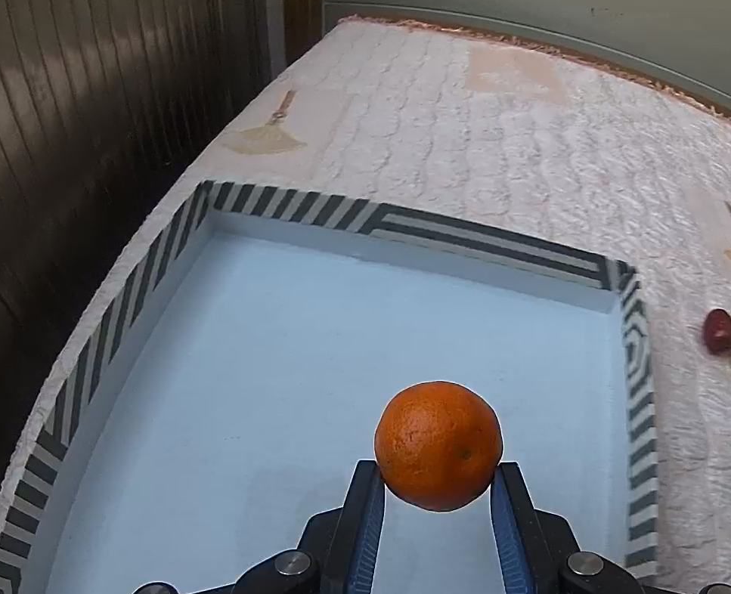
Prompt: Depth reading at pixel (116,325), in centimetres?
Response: Maybe 18.3 centimeters.

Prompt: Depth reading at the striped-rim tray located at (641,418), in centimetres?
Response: Maybe 15.0 centimeters.

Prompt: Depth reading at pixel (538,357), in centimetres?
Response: Maybe 20.2 centimeters.

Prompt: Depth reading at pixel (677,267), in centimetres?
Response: Maybe 24.8 centimeters.

